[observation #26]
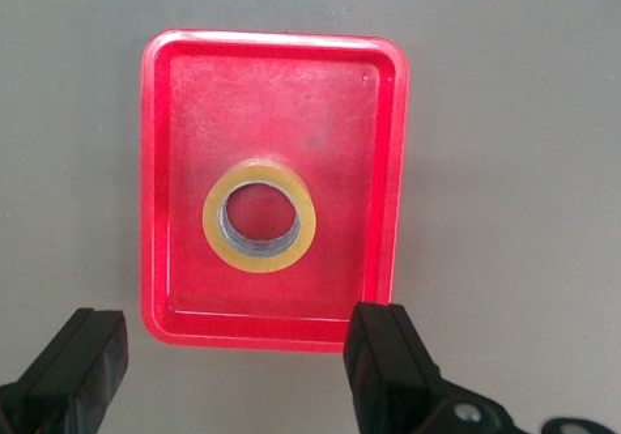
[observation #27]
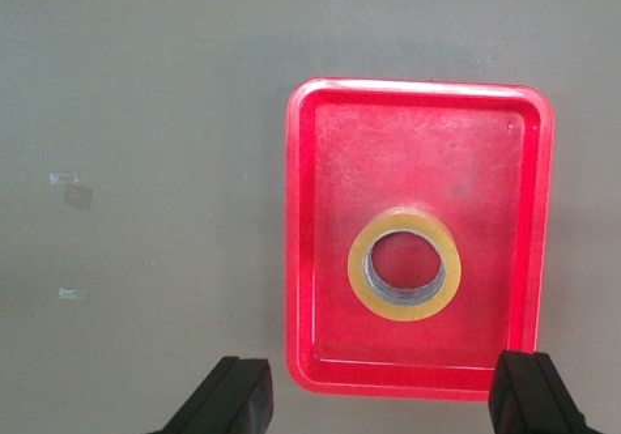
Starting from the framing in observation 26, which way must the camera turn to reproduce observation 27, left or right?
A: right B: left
B

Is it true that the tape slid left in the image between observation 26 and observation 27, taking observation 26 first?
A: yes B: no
B

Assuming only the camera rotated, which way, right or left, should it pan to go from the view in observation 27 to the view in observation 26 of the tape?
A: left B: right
B

